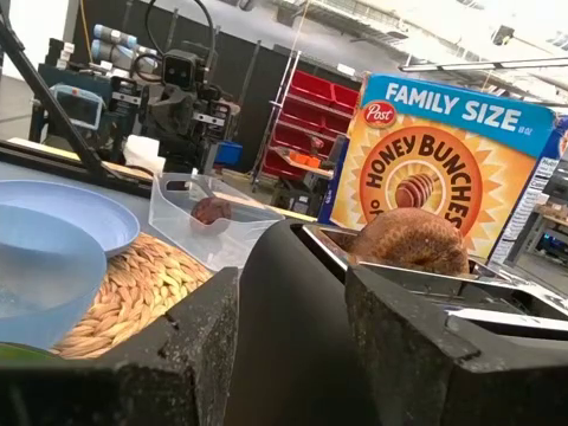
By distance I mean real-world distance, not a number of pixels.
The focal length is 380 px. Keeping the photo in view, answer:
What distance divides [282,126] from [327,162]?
92.4 centimetres

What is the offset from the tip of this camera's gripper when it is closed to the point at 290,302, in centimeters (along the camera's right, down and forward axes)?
(0.1, 2.1, 6.5)

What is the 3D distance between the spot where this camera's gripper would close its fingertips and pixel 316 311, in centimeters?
5.6

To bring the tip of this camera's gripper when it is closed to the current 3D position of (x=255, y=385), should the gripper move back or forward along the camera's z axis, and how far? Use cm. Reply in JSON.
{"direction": "forward", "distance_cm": 7.8}

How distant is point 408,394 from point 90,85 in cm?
275.7

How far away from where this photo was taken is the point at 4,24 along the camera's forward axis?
568mm

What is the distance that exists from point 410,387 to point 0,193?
51.6 cm

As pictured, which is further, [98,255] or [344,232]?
[98,255]

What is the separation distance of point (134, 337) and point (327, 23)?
5.018 m

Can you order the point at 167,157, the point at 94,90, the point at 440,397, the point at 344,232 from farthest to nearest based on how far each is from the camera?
1. the point at 94,90
2. the point at 167,157
3. the point at 344,232
4. the point at 440,397

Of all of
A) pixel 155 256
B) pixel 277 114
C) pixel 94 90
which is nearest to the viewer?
pixel 155 256

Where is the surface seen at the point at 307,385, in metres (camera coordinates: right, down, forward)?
(0.009, 0.070, 0.155)

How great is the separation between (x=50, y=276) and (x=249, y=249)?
27.2 cm

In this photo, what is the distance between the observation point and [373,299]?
0.286 ft

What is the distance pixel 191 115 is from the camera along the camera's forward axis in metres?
0.536

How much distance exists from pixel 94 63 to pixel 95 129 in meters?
0.451

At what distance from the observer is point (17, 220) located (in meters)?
0.326

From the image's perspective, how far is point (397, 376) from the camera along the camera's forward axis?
78mm

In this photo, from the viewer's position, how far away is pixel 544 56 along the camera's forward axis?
13.629 feet

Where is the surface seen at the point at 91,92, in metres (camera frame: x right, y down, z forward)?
(-1.235, -0.771, 2.353)

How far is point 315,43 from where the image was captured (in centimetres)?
453.6

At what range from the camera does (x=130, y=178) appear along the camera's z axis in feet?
2.411

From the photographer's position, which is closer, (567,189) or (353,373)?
(353,373)

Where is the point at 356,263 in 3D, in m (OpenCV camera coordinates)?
(0.037, 0.026, 0.202)

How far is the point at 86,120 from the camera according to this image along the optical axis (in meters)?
2.370

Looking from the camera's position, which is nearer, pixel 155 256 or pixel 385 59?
pixel 155 256

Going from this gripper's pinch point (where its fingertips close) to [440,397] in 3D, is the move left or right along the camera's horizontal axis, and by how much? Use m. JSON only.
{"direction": "right", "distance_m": 0.023}
